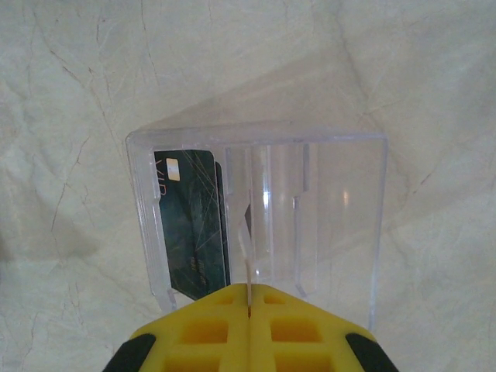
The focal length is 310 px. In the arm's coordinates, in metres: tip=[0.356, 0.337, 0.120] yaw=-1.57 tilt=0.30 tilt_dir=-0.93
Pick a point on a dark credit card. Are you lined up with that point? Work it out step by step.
Dark credit card: at (190, 174)
Where the gripper would land: (220, 230)
Offset right in the picture ≈ -0.012 m
Offset up in the picture ≈ 0.026 m
Picture right, in the arm's axes = (cos(yaw), sin(yaw)) = (cos(-1.57), sin(-1.57)) = (0.001, -1.000)
Picture up, in the arm's axes = (-sin(yaw), cos(yaw)) = (1.000, 0.001)
Move = offset right × picture right + offset up × picture up = -0.012 × (0.001, -1.000) + 0.026 × (1.000, 0.001) = (0.026, 0.012) m
Target = tip + move = (0.356, 0.337) + (0.026, 0.012) = (0.382, 0.349) m
Distance to move = √(0.026² + 0.012²) = 0.029 m
Lined up (within 0.02 m)? 0.029 ≥ 0.02, so no
